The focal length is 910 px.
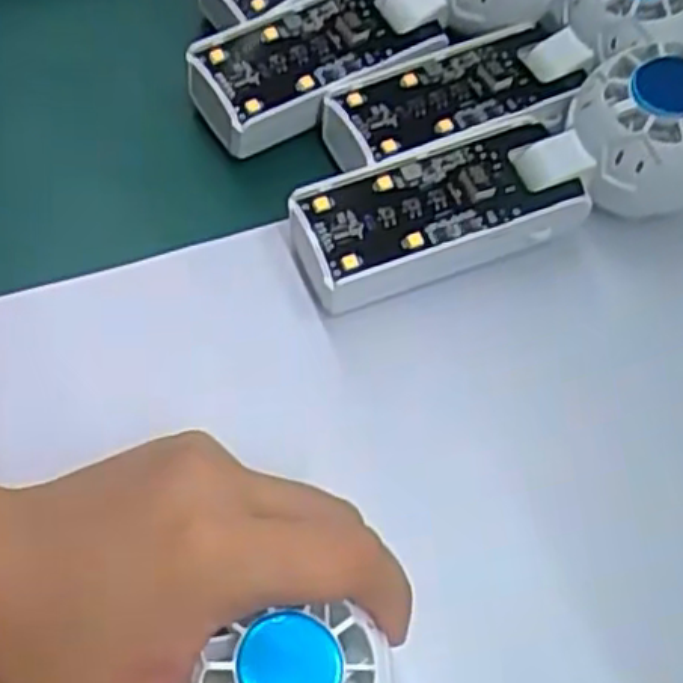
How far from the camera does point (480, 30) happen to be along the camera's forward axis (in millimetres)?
408

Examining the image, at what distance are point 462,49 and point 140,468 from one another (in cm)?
24.2

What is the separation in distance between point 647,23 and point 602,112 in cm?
5.1

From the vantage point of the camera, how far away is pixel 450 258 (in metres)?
0.349

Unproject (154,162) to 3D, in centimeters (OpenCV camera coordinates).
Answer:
(-10.5, -9.8, 50.7)

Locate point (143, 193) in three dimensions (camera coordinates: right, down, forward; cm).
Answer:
(-11.6, -8.4, 52.5)

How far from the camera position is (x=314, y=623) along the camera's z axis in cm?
23.5

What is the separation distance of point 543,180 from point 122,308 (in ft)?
0.561

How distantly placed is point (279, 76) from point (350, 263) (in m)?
0.091

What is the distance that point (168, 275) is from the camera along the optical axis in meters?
0.357

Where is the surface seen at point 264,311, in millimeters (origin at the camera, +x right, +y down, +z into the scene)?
(-32, -11, 364)

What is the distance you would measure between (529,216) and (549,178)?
0.028m

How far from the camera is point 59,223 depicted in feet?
1.788

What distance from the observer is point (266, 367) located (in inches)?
14.66

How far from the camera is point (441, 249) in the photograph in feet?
1.114

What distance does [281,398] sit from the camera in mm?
380

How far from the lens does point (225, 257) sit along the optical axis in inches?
14.15

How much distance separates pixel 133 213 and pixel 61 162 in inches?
1.94
